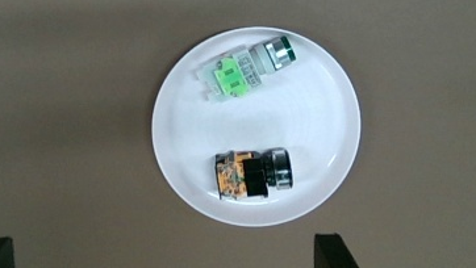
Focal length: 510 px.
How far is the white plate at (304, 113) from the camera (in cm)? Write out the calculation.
True span ≈ 18.4 cm
Opposite edges: (153, 126), (359, 126)
Span in the image = 359 - 153 = 206 px
Distance from the camera = focal length * true span / span in the image = 510 * 18.4 / 206 = 45.6 cm
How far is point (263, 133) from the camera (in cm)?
46.6
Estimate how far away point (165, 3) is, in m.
0.449
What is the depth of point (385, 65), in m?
0.457
